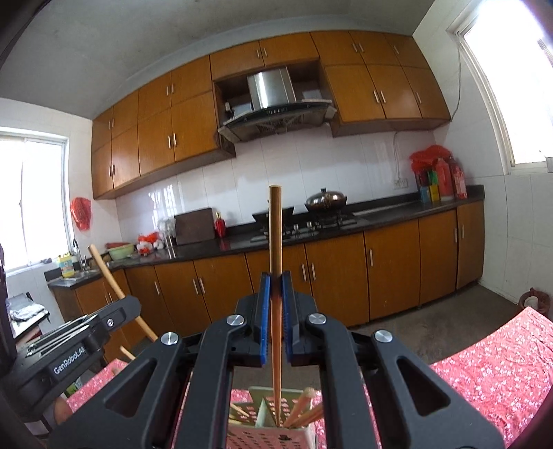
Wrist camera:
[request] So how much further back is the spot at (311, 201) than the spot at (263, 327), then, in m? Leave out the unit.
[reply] 1.42
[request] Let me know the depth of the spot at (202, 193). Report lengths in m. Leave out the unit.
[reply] 1.92
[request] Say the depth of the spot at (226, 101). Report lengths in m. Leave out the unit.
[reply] 1.76
